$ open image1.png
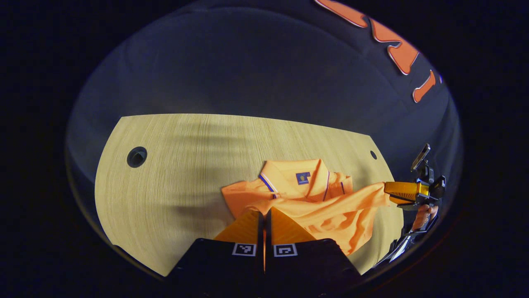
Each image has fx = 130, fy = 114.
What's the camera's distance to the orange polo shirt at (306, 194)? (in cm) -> ~25.5 cm
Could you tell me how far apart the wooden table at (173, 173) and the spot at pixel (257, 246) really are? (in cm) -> ~21.5 cm
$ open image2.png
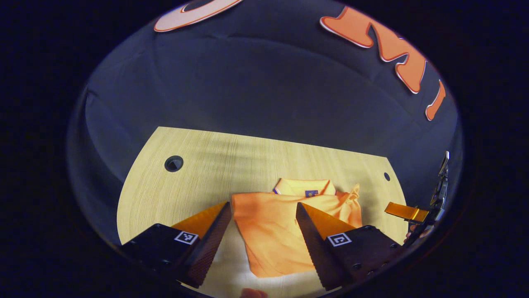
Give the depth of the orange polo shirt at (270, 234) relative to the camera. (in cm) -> ~22.0 cm
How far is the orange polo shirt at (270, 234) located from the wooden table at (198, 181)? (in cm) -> ~21.0 cm
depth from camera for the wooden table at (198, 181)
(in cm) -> ~27.8 cm
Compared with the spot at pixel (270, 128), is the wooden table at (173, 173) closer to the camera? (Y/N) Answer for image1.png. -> Y
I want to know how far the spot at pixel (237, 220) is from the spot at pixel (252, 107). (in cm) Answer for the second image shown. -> ~30.4 cm
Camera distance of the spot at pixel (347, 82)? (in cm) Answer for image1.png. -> ~25.7 cm
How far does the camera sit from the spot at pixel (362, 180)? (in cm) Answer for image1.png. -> ~33.8 cm
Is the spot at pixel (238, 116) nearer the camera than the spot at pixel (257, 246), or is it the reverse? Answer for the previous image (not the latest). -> the spot at pixel (257, 246)
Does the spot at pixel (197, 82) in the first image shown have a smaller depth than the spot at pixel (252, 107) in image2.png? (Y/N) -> Y
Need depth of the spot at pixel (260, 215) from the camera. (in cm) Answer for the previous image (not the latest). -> ~12.1 cm
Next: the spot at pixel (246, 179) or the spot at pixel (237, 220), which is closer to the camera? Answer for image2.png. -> the spot at pixel (237, 220)
